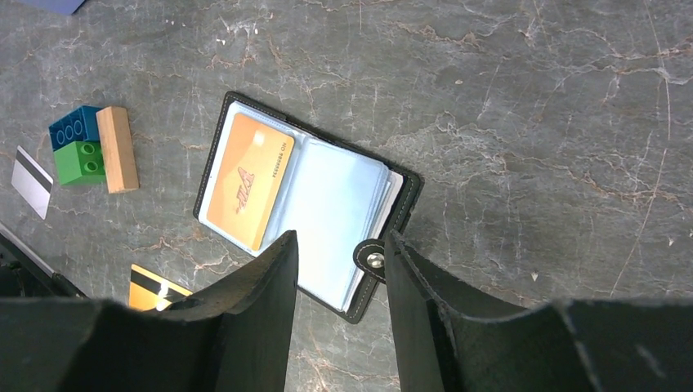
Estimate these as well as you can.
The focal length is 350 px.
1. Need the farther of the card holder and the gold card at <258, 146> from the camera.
The gold card.
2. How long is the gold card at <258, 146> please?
Around 85 millimetres.
